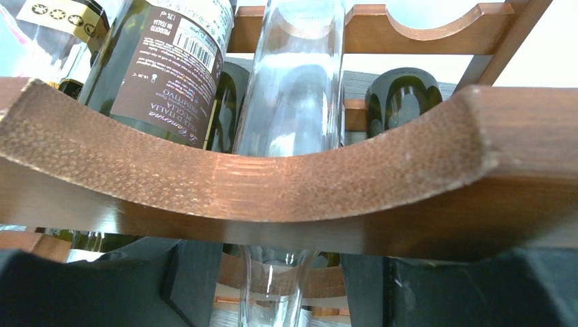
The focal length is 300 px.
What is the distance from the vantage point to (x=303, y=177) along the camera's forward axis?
5.8 cm

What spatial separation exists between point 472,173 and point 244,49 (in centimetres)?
26.1

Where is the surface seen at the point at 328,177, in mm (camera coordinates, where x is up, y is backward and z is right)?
(-2, -56, 8)

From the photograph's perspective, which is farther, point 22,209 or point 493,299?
point 22,209

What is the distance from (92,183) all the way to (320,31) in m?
0.140

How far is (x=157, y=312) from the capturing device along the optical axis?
0.059 m

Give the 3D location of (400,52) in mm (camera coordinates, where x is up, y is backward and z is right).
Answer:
(98, -249, 98)

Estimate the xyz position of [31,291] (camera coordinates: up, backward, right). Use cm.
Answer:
(-1.4, -3.2, -2.8)

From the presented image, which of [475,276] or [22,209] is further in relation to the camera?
[22,209]

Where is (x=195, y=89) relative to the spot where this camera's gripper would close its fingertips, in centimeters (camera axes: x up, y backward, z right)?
(6.3, -2.3, -4.9)

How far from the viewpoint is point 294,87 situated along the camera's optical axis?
14.3 centimetres

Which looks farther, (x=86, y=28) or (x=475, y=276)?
(x=86, y=28)

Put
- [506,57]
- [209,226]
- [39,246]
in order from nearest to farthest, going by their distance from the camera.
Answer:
[209,226], [39,246], [506,57]

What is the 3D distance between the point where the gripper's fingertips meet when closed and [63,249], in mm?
119

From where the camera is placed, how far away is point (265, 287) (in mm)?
108

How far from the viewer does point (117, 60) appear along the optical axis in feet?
0.530

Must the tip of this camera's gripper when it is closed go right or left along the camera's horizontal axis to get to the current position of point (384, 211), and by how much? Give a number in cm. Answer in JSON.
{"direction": "right", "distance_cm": 2.0}

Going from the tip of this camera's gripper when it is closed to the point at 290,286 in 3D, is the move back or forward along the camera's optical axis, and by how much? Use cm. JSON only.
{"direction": "back", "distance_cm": 3.9}

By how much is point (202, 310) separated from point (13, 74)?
20.9 cm

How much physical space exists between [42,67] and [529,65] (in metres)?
0.508

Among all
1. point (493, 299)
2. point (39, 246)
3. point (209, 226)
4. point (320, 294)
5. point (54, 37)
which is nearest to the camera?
point (493, 299)

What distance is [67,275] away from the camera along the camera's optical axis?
0.037m

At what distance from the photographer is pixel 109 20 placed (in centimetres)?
22.2

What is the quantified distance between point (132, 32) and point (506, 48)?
0.866ft

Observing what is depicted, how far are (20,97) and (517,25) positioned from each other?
283 millimetres

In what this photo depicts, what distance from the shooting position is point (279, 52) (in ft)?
0.500

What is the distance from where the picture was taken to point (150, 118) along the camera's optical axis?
0.508 ft
